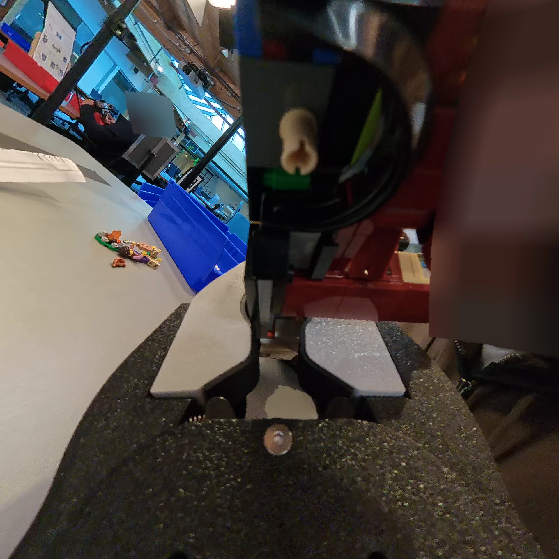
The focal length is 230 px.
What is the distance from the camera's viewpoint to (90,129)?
1.647 metres

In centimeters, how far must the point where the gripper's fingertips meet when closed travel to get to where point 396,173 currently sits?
9.9

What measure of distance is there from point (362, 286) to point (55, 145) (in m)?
0.667

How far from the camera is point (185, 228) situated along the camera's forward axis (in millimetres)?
436

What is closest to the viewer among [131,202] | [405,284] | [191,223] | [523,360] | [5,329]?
[405,284]

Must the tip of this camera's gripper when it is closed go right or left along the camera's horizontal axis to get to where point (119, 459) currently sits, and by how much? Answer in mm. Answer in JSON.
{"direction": "left", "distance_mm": 33}

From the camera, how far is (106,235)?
0.960 ft

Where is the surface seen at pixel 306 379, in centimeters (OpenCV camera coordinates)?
(0.8, 3.1, 7.3)

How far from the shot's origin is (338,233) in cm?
6.1

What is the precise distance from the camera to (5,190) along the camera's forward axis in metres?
0.228

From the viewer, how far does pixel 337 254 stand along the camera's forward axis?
67 mm

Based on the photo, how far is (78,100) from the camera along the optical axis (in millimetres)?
1956

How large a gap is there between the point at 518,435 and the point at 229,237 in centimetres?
64.0

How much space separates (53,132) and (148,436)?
75.9cm

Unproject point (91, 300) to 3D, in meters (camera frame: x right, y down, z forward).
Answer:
(-0.156, 0.018, 0.194)

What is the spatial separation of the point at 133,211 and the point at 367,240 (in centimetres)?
55.8

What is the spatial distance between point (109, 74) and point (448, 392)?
7.045m

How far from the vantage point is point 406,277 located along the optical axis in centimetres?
7.3

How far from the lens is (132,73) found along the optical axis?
488.5 cm

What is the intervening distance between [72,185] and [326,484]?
0.495 meters

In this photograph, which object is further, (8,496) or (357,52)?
(8,496)

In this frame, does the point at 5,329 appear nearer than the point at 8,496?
No

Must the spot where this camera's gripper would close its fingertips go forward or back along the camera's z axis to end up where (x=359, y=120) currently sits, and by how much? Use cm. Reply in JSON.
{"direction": "back", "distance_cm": 9.8}

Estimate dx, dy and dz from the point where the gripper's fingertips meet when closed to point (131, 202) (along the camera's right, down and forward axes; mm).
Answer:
(-335, -165, 389)

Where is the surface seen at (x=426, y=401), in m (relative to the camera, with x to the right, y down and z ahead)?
(0.038, 0.031, 0.060)

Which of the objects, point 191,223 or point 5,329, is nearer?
point 5,329

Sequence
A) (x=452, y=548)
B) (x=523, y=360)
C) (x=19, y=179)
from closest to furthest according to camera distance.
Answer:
(x=452, y=548) → (x=523, y=360) → (x=19, y=179)
